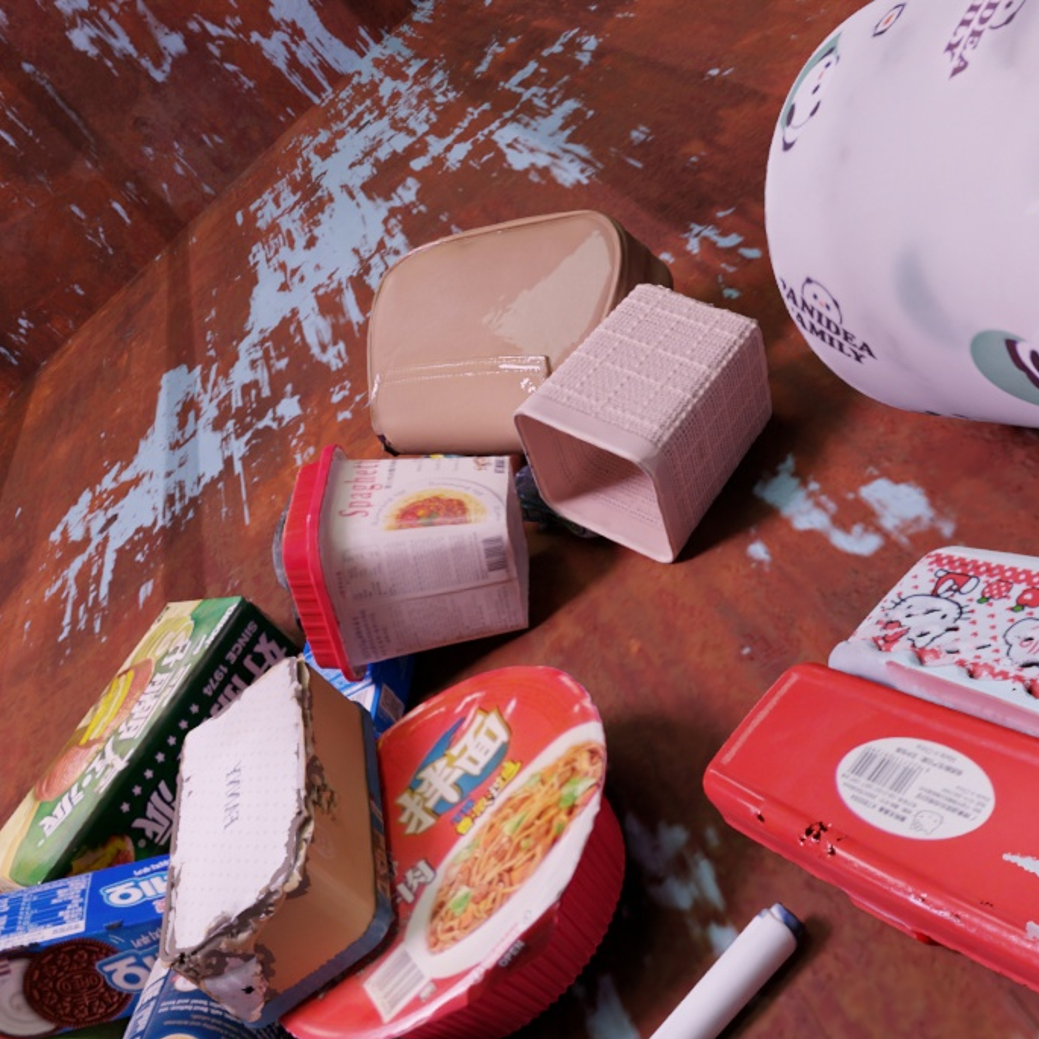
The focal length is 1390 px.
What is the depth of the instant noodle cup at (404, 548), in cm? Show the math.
Endpoints: (280, 557), (529, 557)
Physical size ≈ 14.3 cm
Size in pixels = 529 − 280 = 249 px
Depth = focal length × physical size / size in pixels = 1390 × 14.3 / 249 = 79.8 cm
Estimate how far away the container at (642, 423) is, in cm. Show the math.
Endpoints: (725, 309), (579, 525)
Physical size ≈ 13.8 cm
Size in pixels = √((725 − 579)² + (525 − 309)²) = 261 px
Depth = focal length × physical size / size in pixels = 1390 × 13.8 / 261 = 73.5 cm
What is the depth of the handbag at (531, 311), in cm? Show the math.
Endpoints: (380, 285), (672, 285)
Physical size ≈ 18.1 cm
Size in pixels = 672 − 380 = 292 px
Depth = focal length × physical size / size in pixels = 1390 × 18.1 / 292 = 86.2 cm
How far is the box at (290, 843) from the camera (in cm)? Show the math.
Endpoints: (299, 658), (259, 1027)
Physical size ≈ 17.0 cm
Size in pixels = √((299 − 259)² + (1027 − 658)²) = 371 px
Depth = focal length × physical size / size in pixels = 1390 × 17.0 / 371 = 63.7 cm
